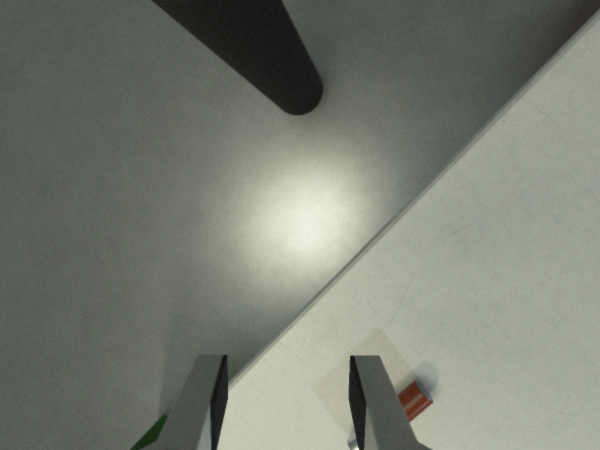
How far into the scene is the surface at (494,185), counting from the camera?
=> 26.4 centimeters
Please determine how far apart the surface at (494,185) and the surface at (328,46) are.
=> 69.4 centimeters
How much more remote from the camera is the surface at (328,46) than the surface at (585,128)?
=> 63.5 centimeters
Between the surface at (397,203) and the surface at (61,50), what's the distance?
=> 69.2 centimeters
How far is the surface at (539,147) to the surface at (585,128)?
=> 2.3 centimeters
